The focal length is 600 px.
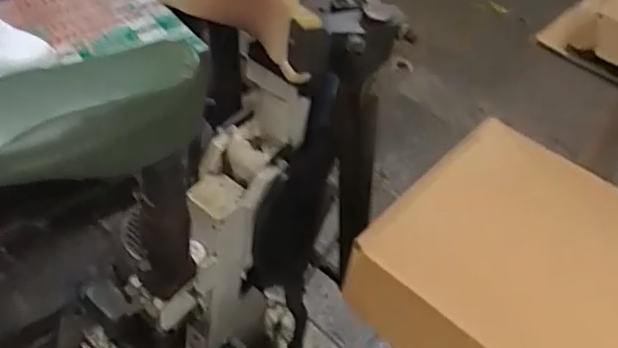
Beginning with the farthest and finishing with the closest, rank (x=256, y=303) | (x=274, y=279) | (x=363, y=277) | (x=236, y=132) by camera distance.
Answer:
(x=256, y=303)
(x=274, y=279)
(x=236, y=132)
(x=363, y=277)

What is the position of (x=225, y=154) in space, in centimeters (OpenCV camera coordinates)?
(-11.0, -2.6, 78.6)

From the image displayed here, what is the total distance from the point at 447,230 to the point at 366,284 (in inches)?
4.18

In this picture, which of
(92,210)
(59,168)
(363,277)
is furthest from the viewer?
(92,210)

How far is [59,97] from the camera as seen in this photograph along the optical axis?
19.84 inches

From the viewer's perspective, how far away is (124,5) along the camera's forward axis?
1.102 metres

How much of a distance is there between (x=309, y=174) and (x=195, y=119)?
0.971ft

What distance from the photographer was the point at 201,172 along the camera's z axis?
0.790 m

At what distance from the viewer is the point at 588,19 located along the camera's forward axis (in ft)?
4.111

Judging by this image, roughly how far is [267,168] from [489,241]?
27.5 centimetres

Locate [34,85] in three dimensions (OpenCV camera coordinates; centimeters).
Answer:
(-24.4, -7.8, 50.7)

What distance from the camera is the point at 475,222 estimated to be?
616 mm

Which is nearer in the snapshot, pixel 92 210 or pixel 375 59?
pixel 375 59

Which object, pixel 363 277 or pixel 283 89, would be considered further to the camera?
pixel 283 89

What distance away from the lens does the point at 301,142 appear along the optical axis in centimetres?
79.6

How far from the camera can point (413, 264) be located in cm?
60.9

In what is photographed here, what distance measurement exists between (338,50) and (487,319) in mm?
301

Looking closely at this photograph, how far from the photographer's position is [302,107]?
729 millimetres

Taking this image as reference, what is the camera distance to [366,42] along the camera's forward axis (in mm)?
553

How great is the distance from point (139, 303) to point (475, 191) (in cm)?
42.5

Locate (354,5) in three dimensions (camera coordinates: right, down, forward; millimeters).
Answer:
(45, -168, 596)

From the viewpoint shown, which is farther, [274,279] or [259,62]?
[274,279]

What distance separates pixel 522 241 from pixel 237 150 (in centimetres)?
34.7
